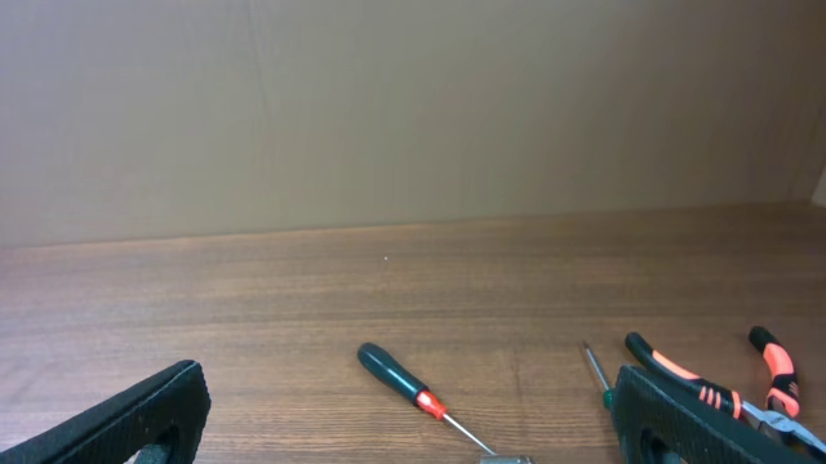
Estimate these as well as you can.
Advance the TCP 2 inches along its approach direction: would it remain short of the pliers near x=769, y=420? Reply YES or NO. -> YES
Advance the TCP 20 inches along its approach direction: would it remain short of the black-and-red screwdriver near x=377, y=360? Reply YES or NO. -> NO
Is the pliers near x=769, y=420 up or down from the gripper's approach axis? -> down
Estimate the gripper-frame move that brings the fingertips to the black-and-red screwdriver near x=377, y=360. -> 2.8 centimetres to the left / 17.2 centimetres down / 20.1 centimetres forward
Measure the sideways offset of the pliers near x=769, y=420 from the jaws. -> 23.8 centimetres to the right
